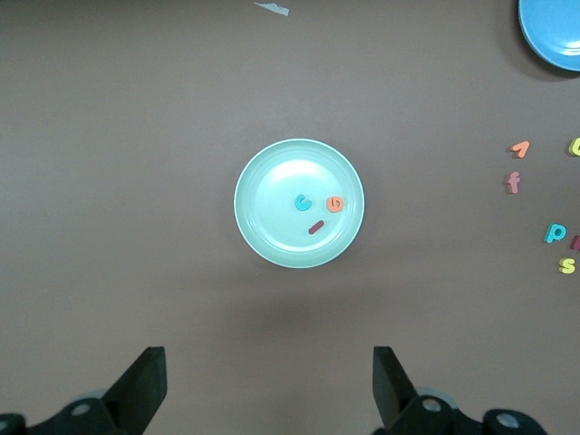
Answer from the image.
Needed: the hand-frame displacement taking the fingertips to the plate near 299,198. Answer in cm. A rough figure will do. 2 right, 6 up, 39 forward
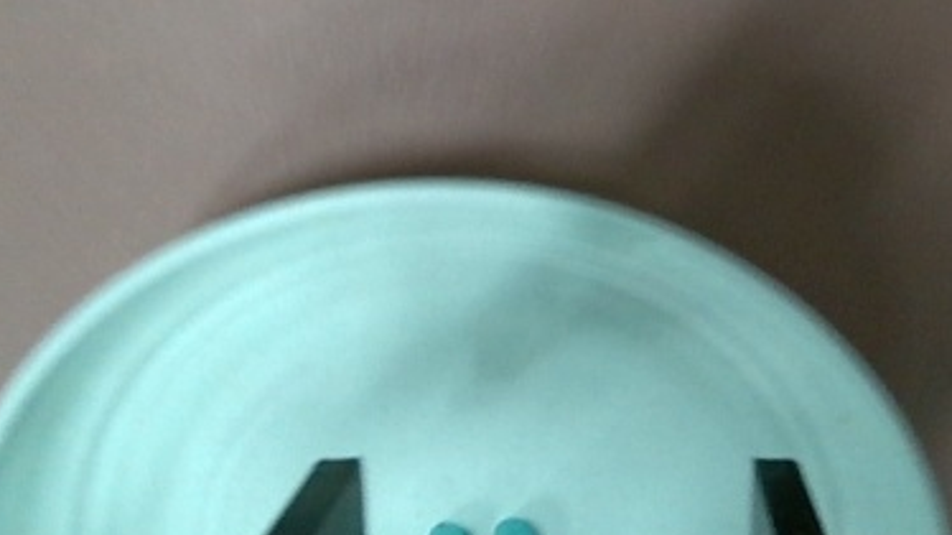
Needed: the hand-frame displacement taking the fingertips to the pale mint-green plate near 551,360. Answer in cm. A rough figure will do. 0 left, 1 up, 3 forward
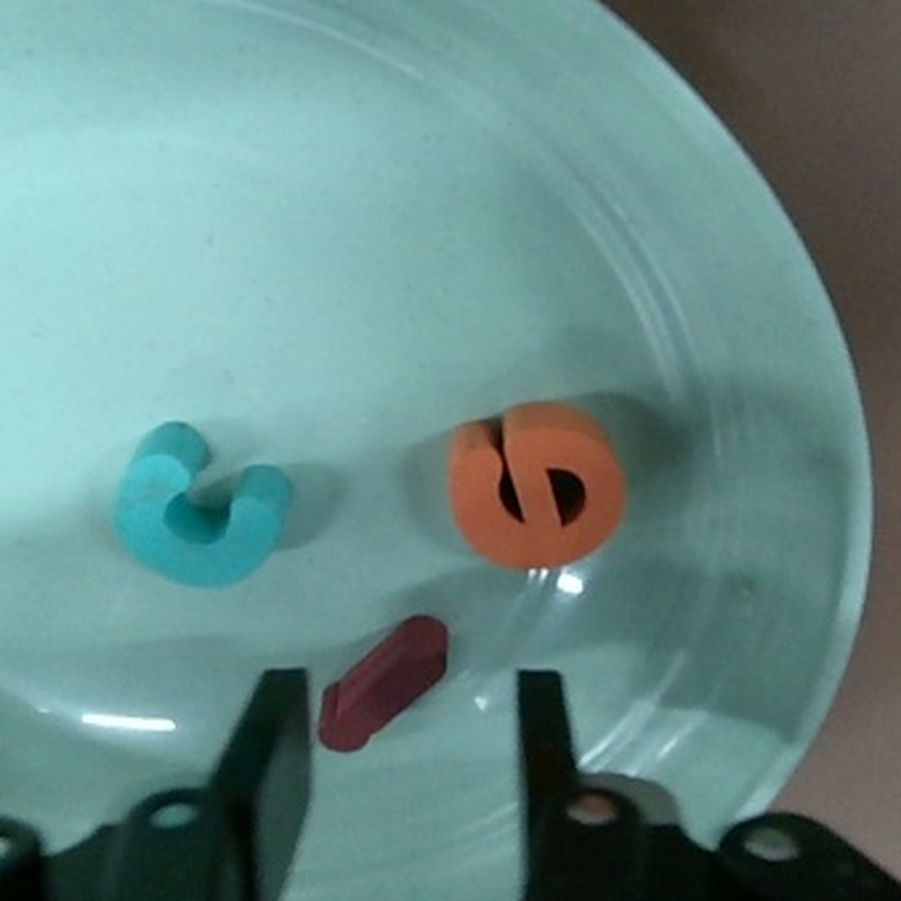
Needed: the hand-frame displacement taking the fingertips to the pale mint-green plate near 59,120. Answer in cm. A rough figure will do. 4 left, 9 up, 3 back
